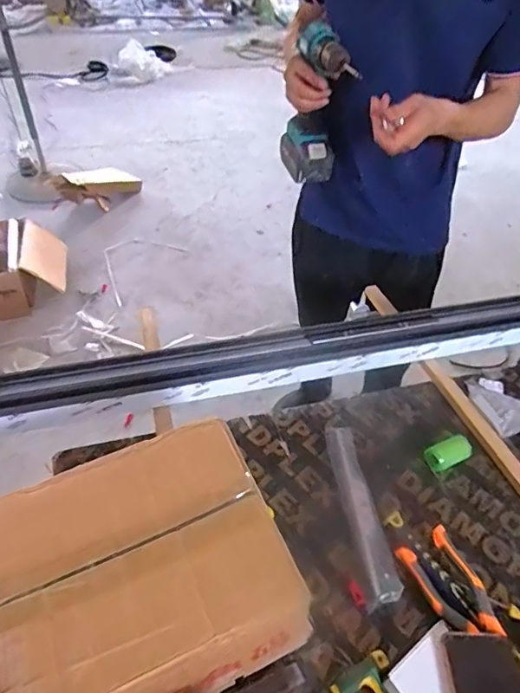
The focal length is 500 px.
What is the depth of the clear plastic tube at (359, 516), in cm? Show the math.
Edge pixels: (339, 426), (388, 604)
Physical size: about 25.4 cm
Apparent size = sqrt((388 - 339)^2 + (604 - 426)^2) = 185 px
Depth = focal length * physical size / apparent size = 500 * 25.4 / 185 = 68.6 cm
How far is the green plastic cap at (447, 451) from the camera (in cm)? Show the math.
Edge pixels: (427, 464), (469, 442)
Physical size: about 7.3 cm
Apparent size = sqrt((469 - 427)^2 + (464 - 442)^2) = 47 px
Depth = focal length * physical size / apparent size = 500 * 7.3 / 47 = 77.7 cm
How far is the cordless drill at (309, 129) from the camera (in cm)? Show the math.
Edge pixels: (327, 21), (300, 184)
Physical size: about 30.5 cm
Apparent size = sqrt((327 - 300)^2 + (184 - 21)^2) = 165 px
Depth = focal length * physical size / apparent size = 500 * 30.5 / 165 = 92.4 cm
